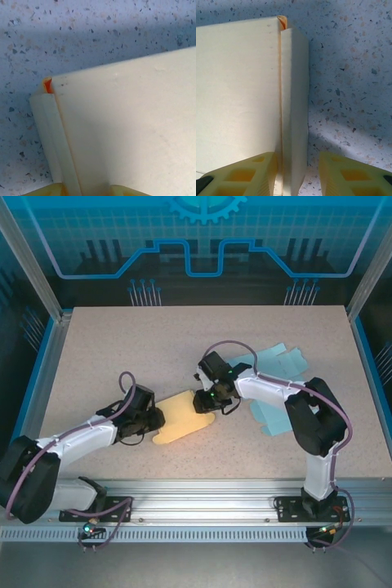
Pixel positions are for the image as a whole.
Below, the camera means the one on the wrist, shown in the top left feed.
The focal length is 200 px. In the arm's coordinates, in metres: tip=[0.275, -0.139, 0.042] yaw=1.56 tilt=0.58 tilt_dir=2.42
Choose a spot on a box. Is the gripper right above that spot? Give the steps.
Box: at (150, 126)
Going straight down, the gripper lands at: (87, 194)
Gap right in the picture ≈ 0.033 m
Gap up in the picture ≈ 0.030 m
Picture right, in the arm's axes = (cos(yaw), sin(yaw)) = (cos(1.56), sin(1.56)) = (0.011, 1.000)
Picture up, in the arm's axes = (-sin(yaw), cos(yaw)) = (-1.000, 0.011)
Move = gap right · picture right + gap up · picture up = 0.033 · (0.011, 1.000) + 0.030 · (-1.000, 0.011) = (-0.030, 0.033) m
Target = tip + move = (0.275, -0.139) + (-0.030, 0.033) = (0.245, -0.106) m
Distance to move = √((-0.030)² + 0.033²) = 0.045 m
Lined up (within 0.02 m)? 0.045 ≥ 0.02, so no
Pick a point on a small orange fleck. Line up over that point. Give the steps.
Small orange fleck: at (47, 84)
Going straight down, the gripper lands at: (87, 194)
Gap right in the picture ≈ -0.020 m
Gap up in the picture ≈ 0.050 m
Picture right, in the arm's axes = (cos(yaw), sin(yaw)) = (cos(1.56), sin(1.56)) = (0.011, 1.000)
Picture up, in the arm's axes = (-sin(yaw), cos(yaw)) = (-1.000, 0.011)
Move = gap right · picture right + gap up · picture up = -0.020 · (0.011, 1.000) + 0.050 · (-1.000, 0.011) = (-0.050, -0.019) m
Target = tip + move = (0.275, -0.139) + (-0.050, -0.019) = (0.225, -0.158) m
Distance to move = √((-0.050)² + (-0.019)²) = 0.053 m
Lined up to begin with (within 0.02 m)? 0.053 ≥ 0.02, so no
